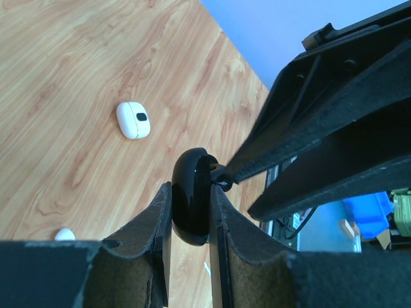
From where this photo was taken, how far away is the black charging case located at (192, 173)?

143 mm.

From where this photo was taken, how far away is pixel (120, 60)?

421 mm.

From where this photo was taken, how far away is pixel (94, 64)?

383 mm.

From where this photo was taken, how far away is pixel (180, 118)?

487 mm.

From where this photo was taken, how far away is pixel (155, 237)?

83 mm.

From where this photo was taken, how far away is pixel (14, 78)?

297 mm.

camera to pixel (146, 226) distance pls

91 mm.

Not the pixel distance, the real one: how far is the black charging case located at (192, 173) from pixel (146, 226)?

56 mm.

